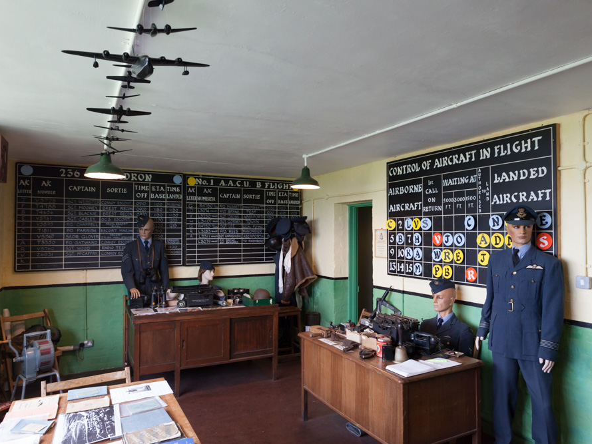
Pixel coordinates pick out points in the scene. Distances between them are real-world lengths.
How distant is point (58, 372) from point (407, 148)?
194 inches

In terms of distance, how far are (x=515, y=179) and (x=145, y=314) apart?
165 inches

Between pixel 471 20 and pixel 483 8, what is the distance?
0.10 meters

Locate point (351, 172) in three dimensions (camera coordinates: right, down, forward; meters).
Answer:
(0.81, -0.71, 5.91)

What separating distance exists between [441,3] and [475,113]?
5.70ft

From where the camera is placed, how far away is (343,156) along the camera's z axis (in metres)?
5.13

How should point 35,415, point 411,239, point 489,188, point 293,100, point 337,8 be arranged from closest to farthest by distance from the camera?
point 337,8 < point 35,415 < point 293,100 < point 489,188 < point 411,239

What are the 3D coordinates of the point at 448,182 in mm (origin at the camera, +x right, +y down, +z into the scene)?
(1639, -428, 4390)

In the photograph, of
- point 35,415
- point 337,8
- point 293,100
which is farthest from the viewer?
point 293,100

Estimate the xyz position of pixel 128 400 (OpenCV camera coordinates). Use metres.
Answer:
(-1.00, 1.07, 2.49)

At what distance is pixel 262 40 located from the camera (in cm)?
210

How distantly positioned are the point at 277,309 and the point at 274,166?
6.62 feet

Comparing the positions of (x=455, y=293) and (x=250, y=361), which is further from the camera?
(x=250, y=361)

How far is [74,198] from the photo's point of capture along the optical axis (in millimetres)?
5678

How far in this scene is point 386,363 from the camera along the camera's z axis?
3.23 meters

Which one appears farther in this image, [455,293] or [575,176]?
[455,293]

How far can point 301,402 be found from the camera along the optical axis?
4.64 metres

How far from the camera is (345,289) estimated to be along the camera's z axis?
6430mm

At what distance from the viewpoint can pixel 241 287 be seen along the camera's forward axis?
668 cm

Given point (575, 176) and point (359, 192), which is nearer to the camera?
point (575, 176)

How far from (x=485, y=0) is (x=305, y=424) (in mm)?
3871

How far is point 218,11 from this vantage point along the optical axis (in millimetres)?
1843

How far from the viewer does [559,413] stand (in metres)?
3.37
